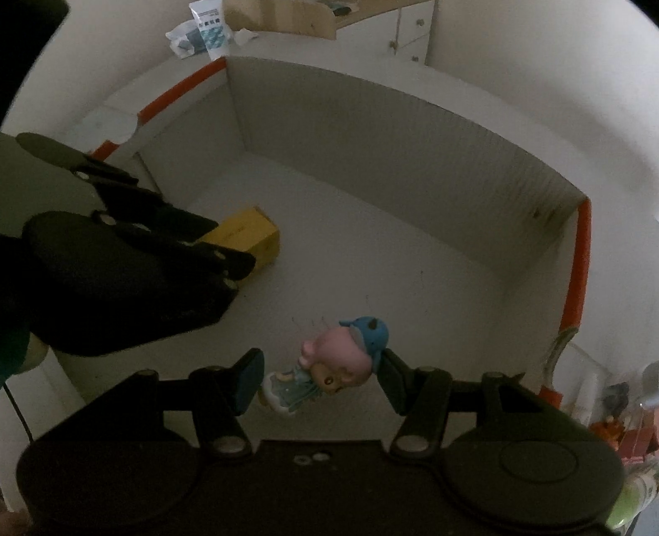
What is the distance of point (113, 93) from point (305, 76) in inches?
21.34

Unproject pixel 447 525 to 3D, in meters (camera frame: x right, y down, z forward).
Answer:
(0.018, 0.039, 0.032)

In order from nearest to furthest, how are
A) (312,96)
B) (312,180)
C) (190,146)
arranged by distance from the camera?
(312,96) < (190,146) < (312,180)

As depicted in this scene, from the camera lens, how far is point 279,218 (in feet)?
0.81

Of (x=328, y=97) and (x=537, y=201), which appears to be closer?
(x=537, y=201)

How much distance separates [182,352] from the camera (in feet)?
0.64

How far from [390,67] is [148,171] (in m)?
0.36

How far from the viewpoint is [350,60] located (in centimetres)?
39.0

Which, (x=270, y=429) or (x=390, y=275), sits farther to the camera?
(x=390, y=275)

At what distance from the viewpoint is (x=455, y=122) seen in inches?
6.00

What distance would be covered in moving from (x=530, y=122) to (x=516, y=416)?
43.0cm

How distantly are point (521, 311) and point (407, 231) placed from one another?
10.9 cm

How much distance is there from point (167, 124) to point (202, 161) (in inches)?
2.26

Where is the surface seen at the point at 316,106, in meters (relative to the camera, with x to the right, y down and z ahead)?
(-0.009, -0.115, 0.201)

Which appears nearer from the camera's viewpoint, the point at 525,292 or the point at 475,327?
the point at 525,292

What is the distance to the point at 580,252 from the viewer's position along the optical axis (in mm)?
115

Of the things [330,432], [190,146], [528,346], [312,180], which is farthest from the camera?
[312,180]

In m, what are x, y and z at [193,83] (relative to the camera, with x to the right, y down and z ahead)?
(-0.101, -0.140, 0.187)

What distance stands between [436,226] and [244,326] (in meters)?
0.16

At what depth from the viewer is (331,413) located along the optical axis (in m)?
0.18

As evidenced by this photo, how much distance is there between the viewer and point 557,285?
0.12 m

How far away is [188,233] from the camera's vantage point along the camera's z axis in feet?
0.57

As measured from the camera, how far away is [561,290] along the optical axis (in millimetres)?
116
